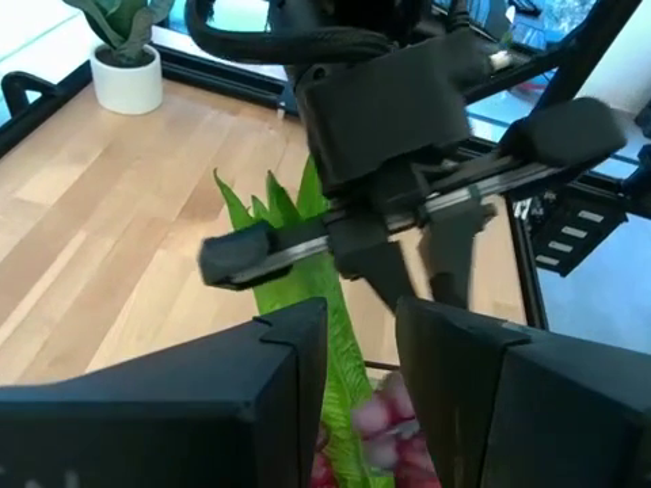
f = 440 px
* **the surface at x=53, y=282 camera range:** 47 cm.
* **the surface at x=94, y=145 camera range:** 64 cm.
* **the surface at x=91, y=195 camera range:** 57 cm.
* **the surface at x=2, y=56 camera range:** 243 cm.
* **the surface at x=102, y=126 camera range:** 68 cm.
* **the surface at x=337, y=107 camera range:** 17 cm.
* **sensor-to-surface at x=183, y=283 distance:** 51 cm.
